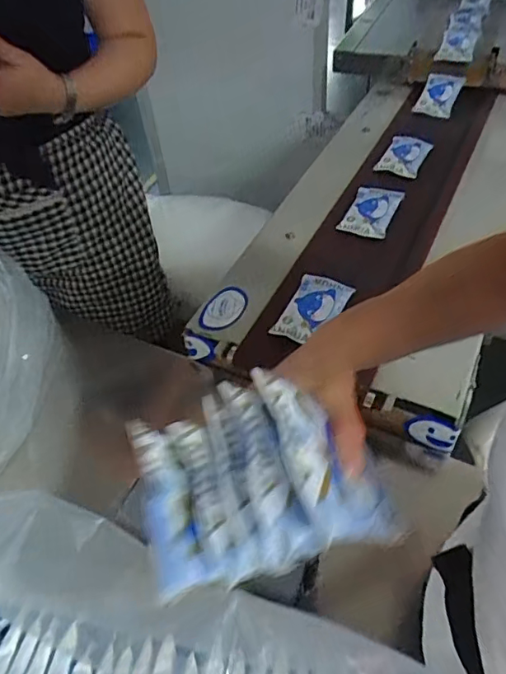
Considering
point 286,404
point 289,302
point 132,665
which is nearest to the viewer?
point 286,404

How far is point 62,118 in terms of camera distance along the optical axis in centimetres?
75.5

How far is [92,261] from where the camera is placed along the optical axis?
3.058ft

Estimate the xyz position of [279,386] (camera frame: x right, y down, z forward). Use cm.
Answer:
(1.4, 2.5, 26.5)

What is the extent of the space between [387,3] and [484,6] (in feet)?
0.922

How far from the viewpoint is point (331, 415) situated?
30.4cm

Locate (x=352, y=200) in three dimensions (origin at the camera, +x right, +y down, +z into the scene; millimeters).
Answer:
(194, -266, 1012)

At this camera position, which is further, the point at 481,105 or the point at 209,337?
the point at 481,105

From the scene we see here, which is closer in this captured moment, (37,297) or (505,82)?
(37,297)

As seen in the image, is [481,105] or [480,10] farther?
[480,10]

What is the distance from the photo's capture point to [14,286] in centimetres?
82.3

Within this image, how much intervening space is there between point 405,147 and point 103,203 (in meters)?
0.663

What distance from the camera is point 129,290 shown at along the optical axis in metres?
0.999

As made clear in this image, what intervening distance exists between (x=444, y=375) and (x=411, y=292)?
330 mm

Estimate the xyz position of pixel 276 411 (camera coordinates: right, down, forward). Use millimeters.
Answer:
(12, 37, 256)

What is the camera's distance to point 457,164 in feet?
3.608

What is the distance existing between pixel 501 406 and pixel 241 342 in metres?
0.566

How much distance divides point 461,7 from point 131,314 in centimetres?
133.0

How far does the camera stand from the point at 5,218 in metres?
0.829

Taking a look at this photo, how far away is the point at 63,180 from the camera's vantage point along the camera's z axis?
0.831m

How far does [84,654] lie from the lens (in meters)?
0.456

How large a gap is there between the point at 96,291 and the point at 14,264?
149mm

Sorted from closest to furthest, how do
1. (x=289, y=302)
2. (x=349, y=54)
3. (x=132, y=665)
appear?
(x=132, y=665) → (x=289, y=302) → (x=349, y=54)
